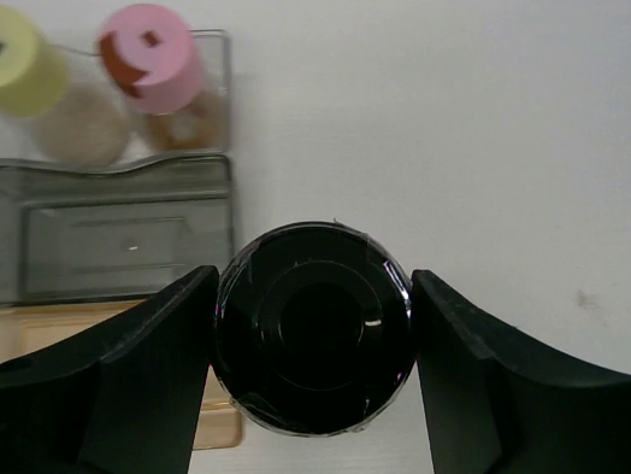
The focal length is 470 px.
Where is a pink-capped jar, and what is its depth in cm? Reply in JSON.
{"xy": [152, 59], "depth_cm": 23.4}
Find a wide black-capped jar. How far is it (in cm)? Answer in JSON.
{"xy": [316, 352], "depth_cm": 11.8}
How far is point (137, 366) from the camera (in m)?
0.088
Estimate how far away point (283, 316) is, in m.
0.120
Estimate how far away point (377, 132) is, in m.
0.353
